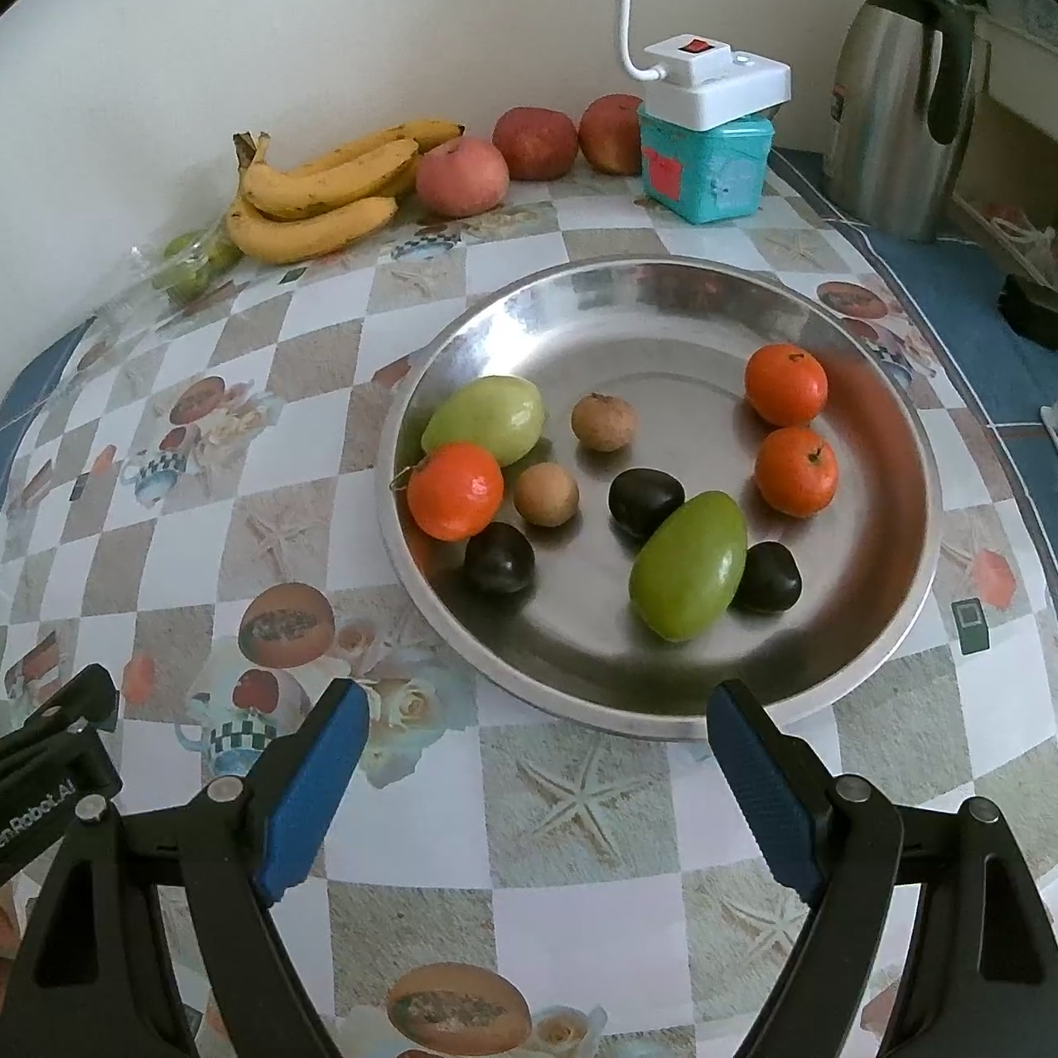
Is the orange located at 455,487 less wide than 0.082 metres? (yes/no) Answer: yes
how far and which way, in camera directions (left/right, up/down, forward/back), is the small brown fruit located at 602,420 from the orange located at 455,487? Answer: right 0.056 metres; up 0.032 metres; forward 0.031 metres
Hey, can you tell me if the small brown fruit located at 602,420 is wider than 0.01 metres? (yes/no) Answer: yes
